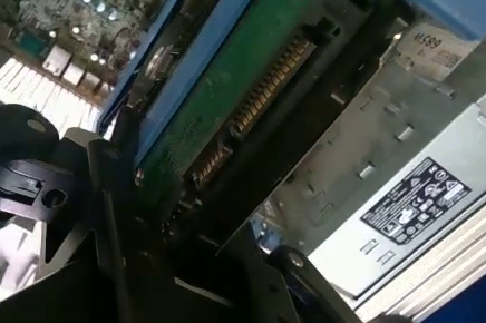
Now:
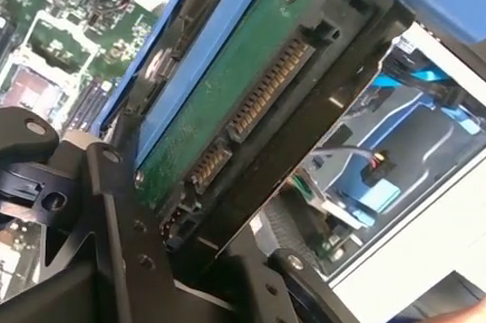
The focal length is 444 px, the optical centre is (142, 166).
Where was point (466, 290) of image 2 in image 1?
out of view
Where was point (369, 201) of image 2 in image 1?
out of view
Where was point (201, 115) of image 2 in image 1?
moved
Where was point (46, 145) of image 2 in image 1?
on the gripper
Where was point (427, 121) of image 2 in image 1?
out of view
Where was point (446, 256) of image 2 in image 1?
out of view
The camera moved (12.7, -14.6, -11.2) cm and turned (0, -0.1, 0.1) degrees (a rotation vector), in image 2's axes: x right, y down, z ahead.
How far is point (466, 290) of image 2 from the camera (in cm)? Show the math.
Match in image 1: out of view, so can't triangulate
Estimated depth ≈ 99.9 cm
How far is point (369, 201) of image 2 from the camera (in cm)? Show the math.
Match in image 1: out of view, so can't triangulate
Estimated depth ≈ 37.0 cm
